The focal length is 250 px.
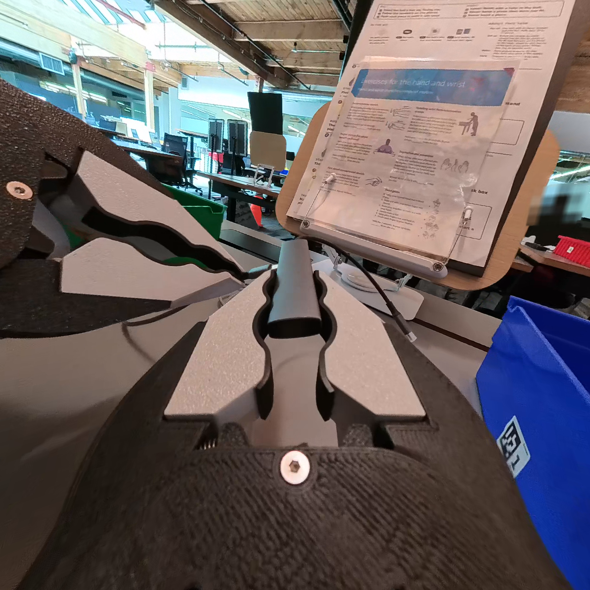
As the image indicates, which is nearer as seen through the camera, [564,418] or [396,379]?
[396,379]

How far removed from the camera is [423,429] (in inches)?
2.37

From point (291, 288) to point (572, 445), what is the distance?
163 mm

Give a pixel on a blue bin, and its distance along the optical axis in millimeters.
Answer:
(542, 383), 164 millimeters

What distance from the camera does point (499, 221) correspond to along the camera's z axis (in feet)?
1.030

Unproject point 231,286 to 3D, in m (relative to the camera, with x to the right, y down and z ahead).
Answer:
(-0.042, -0.006, 0.162)

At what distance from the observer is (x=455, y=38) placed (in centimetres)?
37.1

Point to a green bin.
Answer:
(198, 214)

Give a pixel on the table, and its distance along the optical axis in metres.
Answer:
(64, 399), 0.172 metres

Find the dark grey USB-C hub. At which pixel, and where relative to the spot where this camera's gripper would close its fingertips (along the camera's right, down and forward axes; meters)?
(293, 287), offset (-0.001, 0.011, -0.036)

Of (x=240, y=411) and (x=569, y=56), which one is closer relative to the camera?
(x=240, y=411)

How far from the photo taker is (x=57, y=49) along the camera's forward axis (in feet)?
15.683

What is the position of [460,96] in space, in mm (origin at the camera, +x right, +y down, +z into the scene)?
(231, -277, 346)

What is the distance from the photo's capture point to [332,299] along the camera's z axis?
0.348ft

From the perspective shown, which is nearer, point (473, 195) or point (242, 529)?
point (242, 529)

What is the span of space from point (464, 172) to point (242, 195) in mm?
1970

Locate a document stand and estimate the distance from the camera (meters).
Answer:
[382,253], 0.334 meters

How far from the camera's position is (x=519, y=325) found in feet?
0.735

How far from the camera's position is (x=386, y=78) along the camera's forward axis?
385 mm

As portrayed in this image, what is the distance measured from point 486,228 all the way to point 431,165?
0.115m

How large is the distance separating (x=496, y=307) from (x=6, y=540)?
2207 millimetres

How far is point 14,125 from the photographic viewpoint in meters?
0.084
